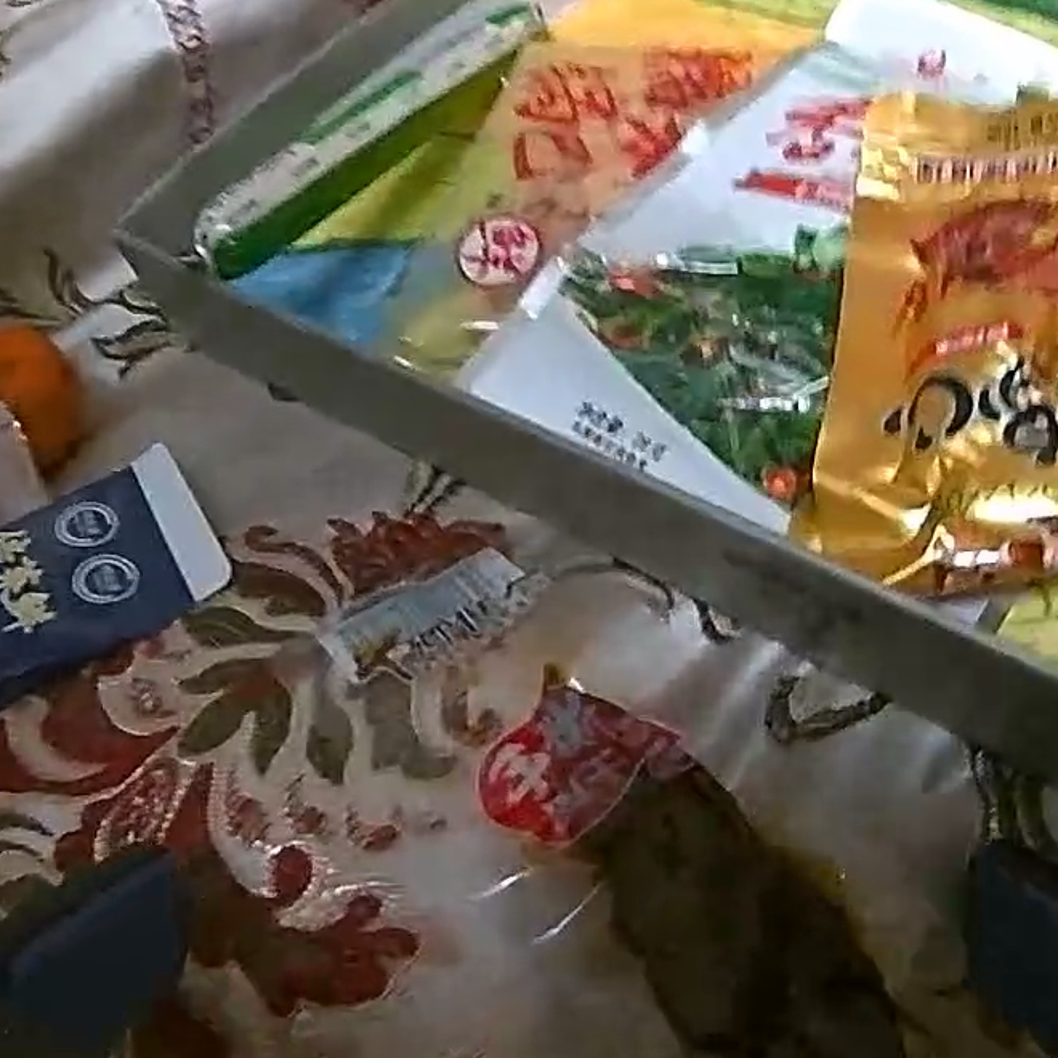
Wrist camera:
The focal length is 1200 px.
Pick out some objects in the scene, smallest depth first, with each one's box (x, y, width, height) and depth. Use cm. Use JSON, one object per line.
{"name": "clear snack packet", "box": [460, 45, 430, 484], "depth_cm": 20.0}
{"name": "clear snack packet", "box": [386, 43, 387, 332], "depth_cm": 22.8}

